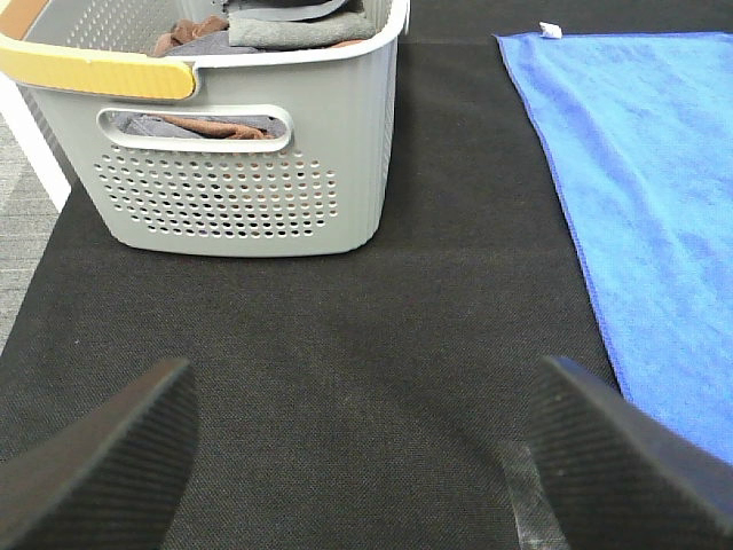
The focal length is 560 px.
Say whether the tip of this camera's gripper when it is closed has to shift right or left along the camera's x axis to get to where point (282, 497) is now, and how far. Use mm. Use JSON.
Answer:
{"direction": "left", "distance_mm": 49}

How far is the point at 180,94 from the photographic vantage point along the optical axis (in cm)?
32.4

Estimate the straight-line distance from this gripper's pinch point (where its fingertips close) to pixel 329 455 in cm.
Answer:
26.0

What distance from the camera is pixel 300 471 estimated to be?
0.354m

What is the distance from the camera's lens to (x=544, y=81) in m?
0.633

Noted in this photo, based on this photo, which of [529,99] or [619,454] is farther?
[529,99]

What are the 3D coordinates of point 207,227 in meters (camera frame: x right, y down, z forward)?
(-0.120, -0.017, 0.433)

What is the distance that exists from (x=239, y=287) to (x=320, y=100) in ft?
0.583

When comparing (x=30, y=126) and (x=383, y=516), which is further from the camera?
(x=30, y=126)

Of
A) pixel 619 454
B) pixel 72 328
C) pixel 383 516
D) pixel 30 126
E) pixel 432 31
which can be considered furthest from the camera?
pixel 432 31

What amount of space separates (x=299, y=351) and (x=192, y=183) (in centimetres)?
14.1

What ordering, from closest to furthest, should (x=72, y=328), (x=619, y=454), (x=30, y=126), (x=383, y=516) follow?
(x=619, y=454) < (x=383, y=516) < (x=72, y=328) < (x=30, y=126)

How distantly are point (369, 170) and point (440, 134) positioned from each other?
0.192 metres

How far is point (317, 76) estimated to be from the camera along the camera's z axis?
32.6 cm

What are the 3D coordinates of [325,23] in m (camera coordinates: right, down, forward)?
(-0.041, -0.243, 0.610)

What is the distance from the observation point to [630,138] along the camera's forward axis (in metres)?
0.568

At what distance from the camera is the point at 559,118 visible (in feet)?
1.938

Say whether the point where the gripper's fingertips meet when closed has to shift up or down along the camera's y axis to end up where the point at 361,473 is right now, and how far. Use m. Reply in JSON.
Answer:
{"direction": "down", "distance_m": 0.107}

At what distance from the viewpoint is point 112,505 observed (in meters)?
0.082

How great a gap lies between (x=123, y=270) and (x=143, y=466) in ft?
1.320

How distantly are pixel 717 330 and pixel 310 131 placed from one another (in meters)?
0.328

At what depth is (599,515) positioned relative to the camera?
0.303ft

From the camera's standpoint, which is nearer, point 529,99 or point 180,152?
point 180,152

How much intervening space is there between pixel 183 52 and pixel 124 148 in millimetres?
229

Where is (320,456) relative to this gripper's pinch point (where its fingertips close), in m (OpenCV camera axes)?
(-0.028, 0.099, 0.239)

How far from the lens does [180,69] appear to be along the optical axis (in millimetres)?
314

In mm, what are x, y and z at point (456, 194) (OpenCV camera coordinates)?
(84, -51, 517)
